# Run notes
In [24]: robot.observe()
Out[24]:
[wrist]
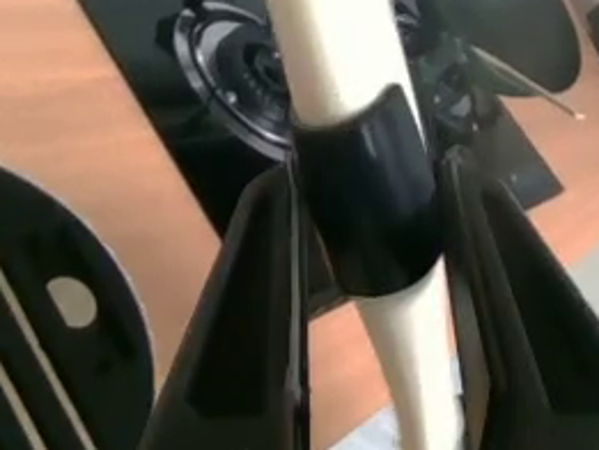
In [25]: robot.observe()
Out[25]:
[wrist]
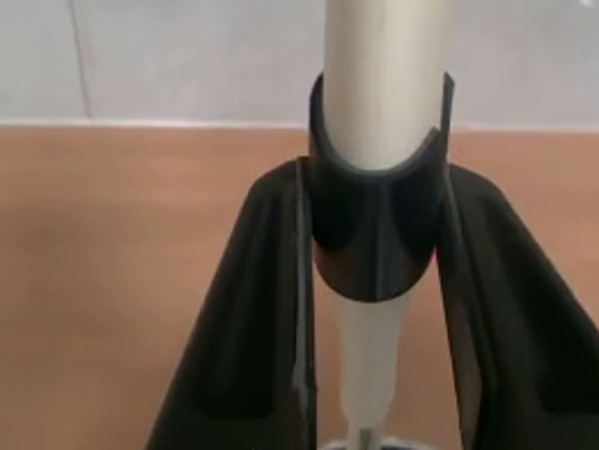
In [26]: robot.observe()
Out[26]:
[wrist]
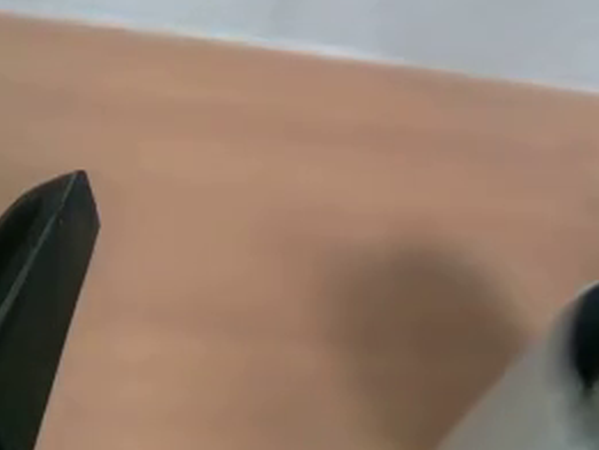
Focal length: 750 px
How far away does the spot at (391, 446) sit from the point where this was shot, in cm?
53.9 centimetres.
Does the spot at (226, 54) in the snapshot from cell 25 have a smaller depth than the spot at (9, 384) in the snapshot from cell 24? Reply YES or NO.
NO.
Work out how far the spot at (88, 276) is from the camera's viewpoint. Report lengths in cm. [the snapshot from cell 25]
57.2 centimetres.
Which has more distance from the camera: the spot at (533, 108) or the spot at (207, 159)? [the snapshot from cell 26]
The spot at (533, 108).
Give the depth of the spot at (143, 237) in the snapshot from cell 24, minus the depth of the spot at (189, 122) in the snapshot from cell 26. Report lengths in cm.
-11.2 centimetres.
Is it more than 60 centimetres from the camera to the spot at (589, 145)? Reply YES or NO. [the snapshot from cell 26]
YES.
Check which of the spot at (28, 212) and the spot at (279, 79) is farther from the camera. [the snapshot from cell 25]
The spot at (279, 79).
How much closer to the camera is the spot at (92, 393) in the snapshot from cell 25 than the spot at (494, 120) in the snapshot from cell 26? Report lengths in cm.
27.8 centimetres.
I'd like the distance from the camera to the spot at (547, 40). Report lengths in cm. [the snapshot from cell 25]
68.8 centimetres.
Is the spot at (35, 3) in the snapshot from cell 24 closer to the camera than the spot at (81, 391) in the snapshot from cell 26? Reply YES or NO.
NO.
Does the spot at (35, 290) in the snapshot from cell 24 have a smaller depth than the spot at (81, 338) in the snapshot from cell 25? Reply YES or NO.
YES.
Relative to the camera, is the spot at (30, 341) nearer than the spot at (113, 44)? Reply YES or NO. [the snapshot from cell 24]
YES.
